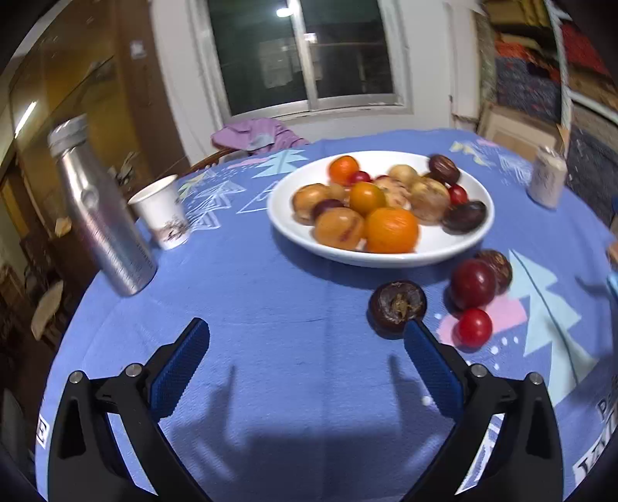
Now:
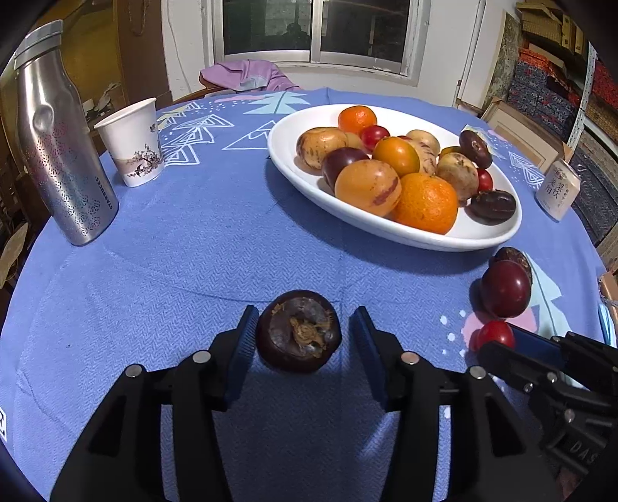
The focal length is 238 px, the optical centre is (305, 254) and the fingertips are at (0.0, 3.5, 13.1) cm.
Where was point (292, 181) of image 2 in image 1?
[285, 234]
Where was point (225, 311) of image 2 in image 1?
[244, 333]
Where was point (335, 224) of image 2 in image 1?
[324, 262]
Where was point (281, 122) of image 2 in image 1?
[279, 185]
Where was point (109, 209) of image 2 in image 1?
[150, 268]
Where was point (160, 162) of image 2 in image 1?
[187, 228]
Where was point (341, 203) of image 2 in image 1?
[320, 246]
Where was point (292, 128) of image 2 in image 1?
[288, 188]
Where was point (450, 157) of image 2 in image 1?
[419, 185]
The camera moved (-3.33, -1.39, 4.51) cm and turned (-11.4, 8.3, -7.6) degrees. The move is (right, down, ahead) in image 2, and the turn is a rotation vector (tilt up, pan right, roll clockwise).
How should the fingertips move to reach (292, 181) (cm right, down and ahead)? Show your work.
Same point in image 1: (285, 234)
Lens distortion: small
With the camera's turn undone = (285, 234) rotated by (11.4, -8.3, 7.6) degrees = (254, 179)
Disparity in x = 254 - 292 = -38 px
Pixels from centre = 254 - 305 = -51 px
Depth = (focal length * move right - pixels from centre * move ahead) / disparity = (238 * (-3.33) - (-51) * 4.51) / (-38) = (-792.54 - (-230.01)) / (-38) = -562.53 / (-38) = 14.8 cm
Right of the camera ~ -0.8 cm
Down from the camera ~ -4.7 cm
Offset = (right, down, depth) - fingertips = (-0.8, -4.7, 14.8) - (0.0, 3.5, 13.1) = (-0.8, -8.2, 1.7) cm
Would the fingertips close on that exact spot? no
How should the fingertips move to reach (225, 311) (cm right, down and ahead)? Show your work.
Same point in image 1: (244, 333)
Lens distortion: small
With the camera's turn undone = (244, 333) rotated by (11.4, -8.3, 7.6) degrees = (202, 275)
Disparity in y = 275 - 311 = -36 px
Pixels from centre = 275 - 254 = 21 px
Depth = (focal length * move down - pixels from centre * move ahead) / disparity = (238 * (-1.39) - 21 * 4.51) / (-36) = (-330.82 - 94.71) / (-36) = -425.53 / (-36) = 11.8 cm
Right of the camera ~ -4.2 cm
Down from the camera ~ 3.0 cm
Offset = (right, down, depth) - fingertips = (-4.2, 3.0, 11.8) - (0.0, 3.5, 13.1) = (-4.2, -0.5, -1.3) cm
Would the fingertips close on that exact spot? maybe
